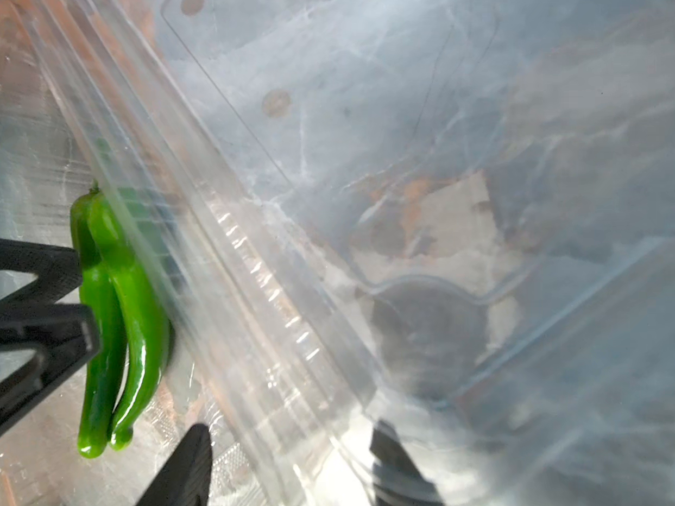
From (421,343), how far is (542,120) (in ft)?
0.205

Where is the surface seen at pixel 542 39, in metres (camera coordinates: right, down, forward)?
(0.049, -0.048, 0.094)

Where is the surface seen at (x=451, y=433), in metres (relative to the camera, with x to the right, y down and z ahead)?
(0.031, 0.047, 0.110)

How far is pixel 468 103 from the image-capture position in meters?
0.102

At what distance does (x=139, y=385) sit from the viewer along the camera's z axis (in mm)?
146

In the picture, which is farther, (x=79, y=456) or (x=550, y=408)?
(x=79, y=456)

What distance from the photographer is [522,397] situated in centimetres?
10.2

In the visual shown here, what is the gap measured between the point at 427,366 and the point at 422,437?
0.020 metres

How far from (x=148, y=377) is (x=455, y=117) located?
0.145m

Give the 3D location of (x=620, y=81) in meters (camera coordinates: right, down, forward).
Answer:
(0.062, -0.036, 0.089)

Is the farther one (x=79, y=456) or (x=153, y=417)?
(x=79, y=456)

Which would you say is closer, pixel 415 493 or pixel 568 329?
pixel 415 493

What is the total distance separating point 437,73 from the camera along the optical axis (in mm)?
104

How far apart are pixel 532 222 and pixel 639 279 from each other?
2.3 cm

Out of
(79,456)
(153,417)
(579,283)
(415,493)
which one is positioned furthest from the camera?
(79,456)

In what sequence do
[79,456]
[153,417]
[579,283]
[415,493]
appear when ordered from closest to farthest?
[415,493] → [579,283] → [153,417] → [79,456]

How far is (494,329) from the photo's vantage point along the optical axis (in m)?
0.104

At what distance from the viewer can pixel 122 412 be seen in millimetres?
148

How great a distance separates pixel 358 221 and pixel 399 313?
2.9cm

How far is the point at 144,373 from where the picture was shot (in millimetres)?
145

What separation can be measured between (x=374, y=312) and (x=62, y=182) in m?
0.195

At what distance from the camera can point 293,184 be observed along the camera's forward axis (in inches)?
4.96

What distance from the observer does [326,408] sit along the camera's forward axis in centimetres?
12.6
